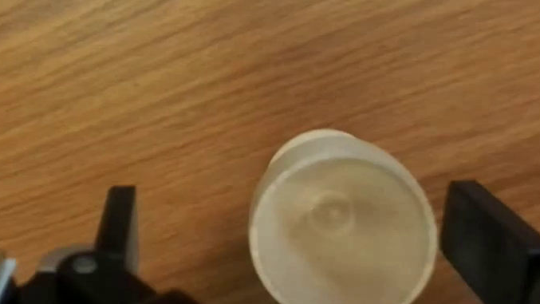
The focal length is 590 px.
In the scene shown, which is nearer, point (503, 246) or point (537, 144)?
point (503, 246)

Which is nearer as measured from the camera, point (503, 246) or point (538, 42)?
point (503, 246)

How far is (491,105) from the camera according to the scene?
19.9 cm

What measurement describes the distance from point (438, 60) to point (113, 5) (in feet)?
0.361

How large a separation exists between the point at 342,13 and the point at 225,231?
0.279 feet

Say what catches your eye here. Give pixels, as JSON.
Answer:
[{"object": "wooden cup", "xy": [347, 244]}]

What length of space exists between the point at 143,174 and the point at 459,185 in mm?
106

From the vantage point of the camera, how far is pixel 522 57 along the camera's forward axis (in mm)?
196

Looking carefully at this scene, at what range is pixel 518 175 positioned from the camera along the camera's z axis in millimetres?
203

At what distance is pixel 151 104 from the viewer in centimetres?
20.3

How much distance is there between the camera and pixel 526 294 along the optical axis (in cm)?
13.5

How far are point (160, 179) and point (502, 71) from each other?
0.390 feet

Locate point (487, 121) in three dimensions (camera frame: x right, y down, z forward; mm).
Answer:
(70, -10, 200)

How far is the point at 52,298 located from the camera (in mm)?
107

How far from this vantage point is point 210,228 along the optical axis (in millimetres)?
210

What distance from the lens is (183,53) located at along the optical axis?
0.200m

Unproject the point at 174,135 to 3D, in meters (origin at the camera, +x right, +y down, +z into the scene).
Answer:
(-0.034, -0.006, 0.205)
